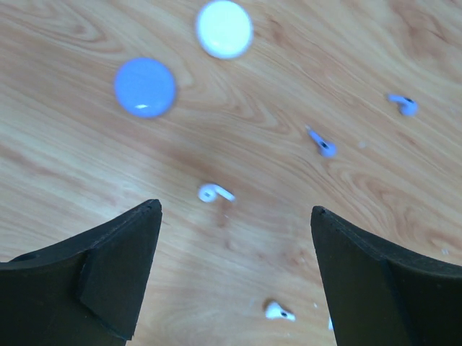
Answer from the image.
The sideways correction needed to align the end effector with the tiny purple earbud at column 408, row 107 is 17.9 cm to the right.
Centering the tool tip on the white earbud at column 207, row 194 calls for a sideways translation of 2.6 cm to the left.
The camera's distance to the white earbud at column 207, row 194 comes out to 25.5 cm.
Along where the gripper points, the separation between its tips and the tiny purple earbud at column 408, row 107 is 16.6 cm.
